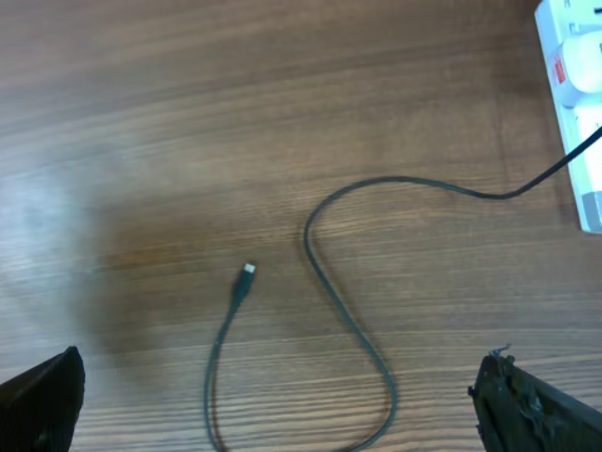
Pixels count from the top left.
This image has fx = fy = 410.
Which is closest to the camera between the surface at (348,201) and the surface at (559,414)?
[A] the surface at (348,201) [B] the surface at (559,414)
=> [B] the surface at (559,414)
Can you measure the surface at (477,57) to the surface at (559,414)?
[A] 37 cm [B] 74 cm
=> [A] 37 cm
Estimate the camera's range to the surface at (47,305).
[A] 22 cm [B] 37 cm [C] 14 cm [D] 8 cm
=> [B] 37 cm
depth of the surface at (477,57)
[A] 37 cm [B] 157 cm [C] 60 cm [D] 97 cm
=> [A] 37 cm
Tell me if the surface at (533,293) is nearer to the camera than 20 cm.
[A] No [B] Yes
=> [A] No
